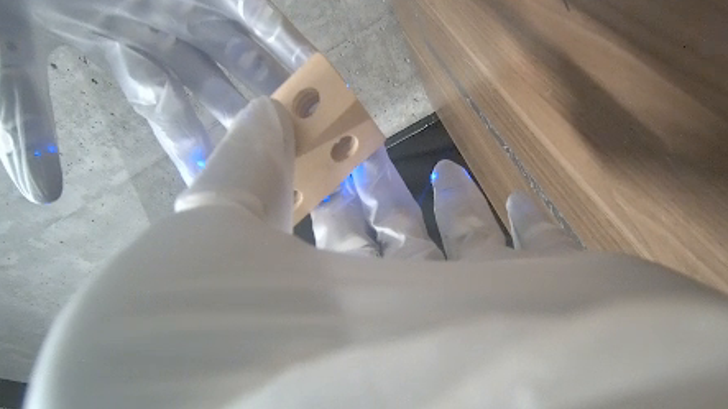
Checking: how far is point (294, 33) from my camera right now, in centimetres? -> 21.6 cm.
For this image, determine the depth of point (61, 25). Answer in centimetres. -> The camera is 21.5 cm from point (61, 25).
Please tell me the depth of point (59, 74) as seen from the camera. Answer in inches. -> Approximately 27.8 in.
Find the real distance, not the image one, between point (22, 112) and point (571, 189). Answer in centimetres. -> It's about 32.6 cm.
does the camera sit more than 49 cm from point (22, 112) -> No
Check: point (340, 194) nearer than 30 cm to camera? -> Yes
